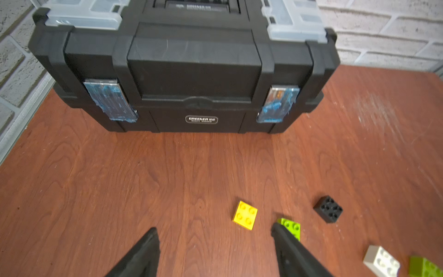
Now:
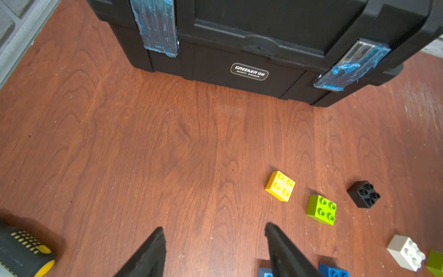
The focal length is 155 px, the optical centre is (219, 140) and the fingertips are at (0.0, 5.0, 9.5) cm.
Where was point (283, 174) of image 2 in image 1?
[246, 203]
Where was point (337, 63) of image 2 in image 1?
[264, 104]
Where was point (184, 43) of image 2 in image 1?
[141, 110]
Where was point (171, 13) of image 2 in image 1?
[121, 96]
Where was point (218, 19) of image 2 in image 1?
[159, 92]
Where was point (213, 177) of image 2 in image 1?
[182, 217]
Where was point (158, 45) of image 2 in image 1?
[120, 116]
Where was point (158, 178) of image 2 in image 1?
[131, 227]
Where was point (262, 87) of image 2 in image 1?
[218, 128]
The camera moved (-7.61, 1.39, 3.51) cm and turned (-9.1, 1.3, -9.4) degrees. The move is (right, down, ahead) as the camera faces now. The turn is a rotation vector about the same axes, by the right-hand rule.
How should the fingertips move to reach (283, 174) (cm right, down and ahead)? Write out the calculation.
Same point in image 1: (246, 203)
Lens distortion: small
With the camera's turn undone = (246, 203) rotated by (9.1, -1.3, 9.4) degrees = (233, 179)
Shift in x = 233 - 283 = -50 px
Pixels from centre = 233 - 219 = 14 px
Depth = (focal length · move right - pixels from centre · move ahead) / shift = (155 · (-7.61) - 14 · 3.51) / (-50) = (-1179.55 - 49.14) / (-50) = -1228.69 / (-50) = 24.6 cm
Right of the camera ≈ 10.2 cm
Down from the camera ≈ 5.1 cm
Offset = (right, down, depth) - fingertips = (10.2, 5.1, 24.6) - (0.0, 5.0, 9.5) = (10.2, 0.1, 15.1) cm
Would the fingertips close on that exact spot? no
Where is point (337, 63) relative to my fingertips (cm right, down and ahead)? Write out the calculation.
Same point in image 1: (264, 104)
Lens distortion: small
With the camera's turn undone = (264, 104) rotated by (9.1, -1.3, 9.4) degrees = (270, 85)
Shift in x = 270 - 337 = -67 px
Pixels from centre = 270 - 219 = 51 px
Depth = (focal length · move right - pixels from centre · move ahead) / shift = (155 · (-7.61) - 51 · 3.51) / (-67) = (-1179.55 - 179.01) / (-67) = -1358.56 / (-67) = 20.3 cm
Right of the camera ≈ 15.5 cm
Down from the camera ≈ -9.5 cm
Offset = (right, down, depth) - fingertips = (15.5, -9.5, 20.3) - (0.0, 5.0, 9.5) = (15.5, -14.5, 10.8) cm
Would the fingertips close on that exact spot? no
